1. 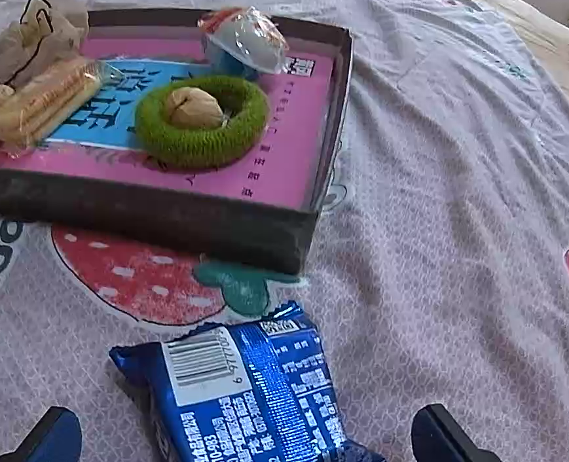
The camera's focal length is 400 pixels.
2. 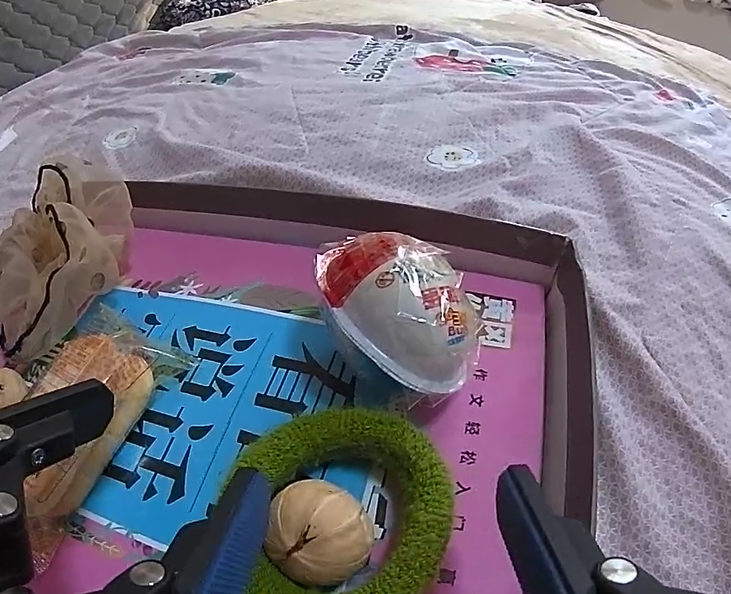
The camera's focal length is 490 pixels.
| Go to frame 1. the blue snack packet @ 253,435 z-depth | 0.095 m |
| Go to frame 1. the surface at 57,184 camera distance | 0.157 m |
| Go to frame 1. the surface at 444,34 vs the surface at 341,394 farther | The surface at 444,34 |
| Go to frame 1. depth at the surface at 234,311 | 0.152 m |
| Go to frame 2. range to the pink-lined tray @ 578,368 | 0.170 m |
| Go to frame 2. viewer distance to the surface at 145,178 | 0.314 m |
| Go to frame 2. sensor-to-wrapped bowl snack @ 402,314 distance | 0.161 m |
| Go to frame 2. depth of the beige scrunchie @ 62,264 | 0.196 m |
